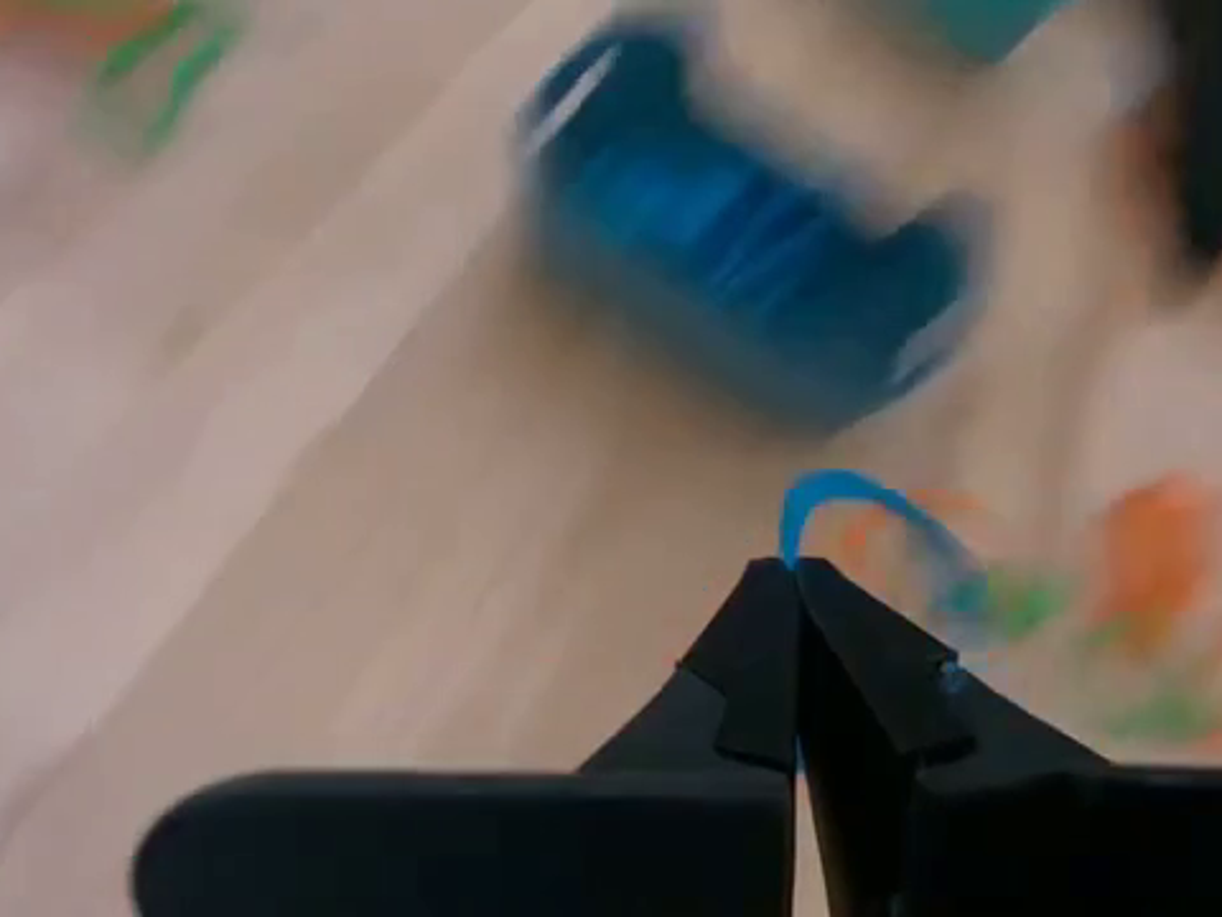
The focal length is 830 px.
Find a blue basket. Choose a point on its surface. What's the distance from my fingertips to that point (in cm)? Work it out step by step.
Where the fingertips would meet: pixel (786, 610), depth ≈ 11.0 cm
Blue basket: pixel (813, 314), depth ≈ 32.3 cm
Ahead = object depth − fingertip depth = 32.3 − 11.0 = 21.3 cm
Right of the fingertips ≈ 3.0 cm
Down from the fingertips ≈ -7.8 cm
Straight-line distance = √(ahead² + right² + down²) = √(21.3² + 3.0² + (-7.8)²) = 22.9 cm
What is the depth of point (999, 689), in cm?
29.6
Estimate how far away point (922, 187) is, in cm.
39.2
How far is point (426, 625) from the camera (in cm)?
23.8
